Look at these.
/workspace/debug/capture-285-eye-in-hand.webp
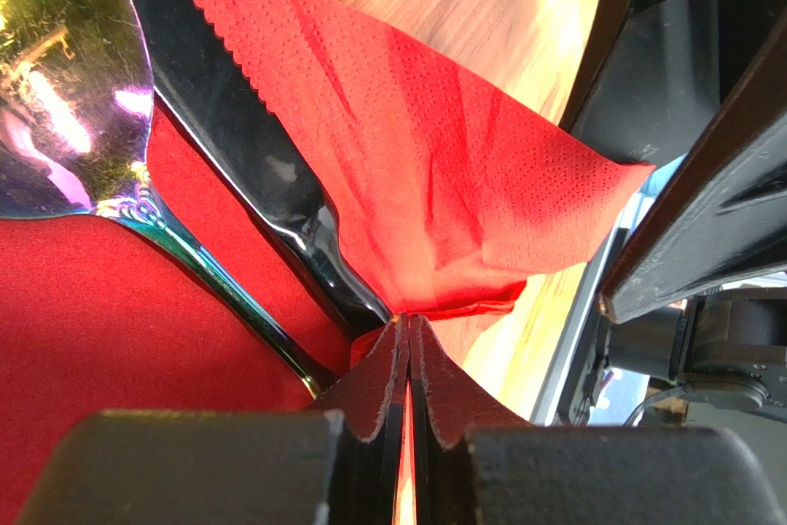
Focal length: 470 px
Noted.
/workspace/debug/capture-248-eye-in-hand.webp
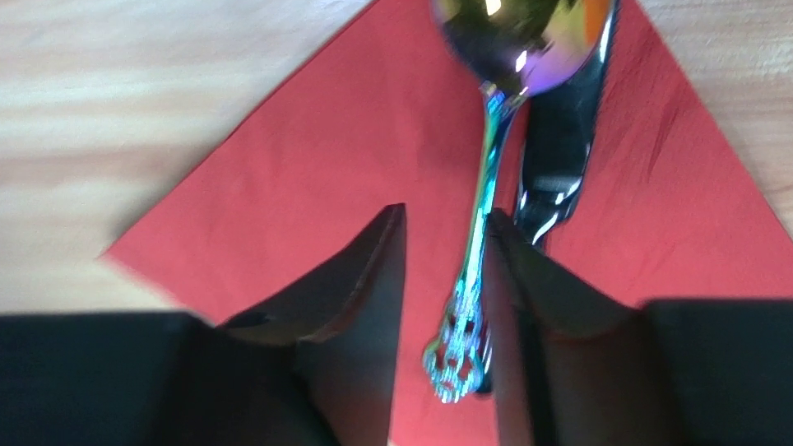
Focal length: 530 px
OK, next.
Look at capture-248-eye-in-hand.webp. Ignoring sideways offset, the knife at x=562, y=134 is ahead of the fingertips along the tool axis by 2 cm.
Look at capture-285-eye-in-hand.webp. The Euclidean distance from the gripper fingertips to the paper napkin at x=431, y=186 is 4 cm.
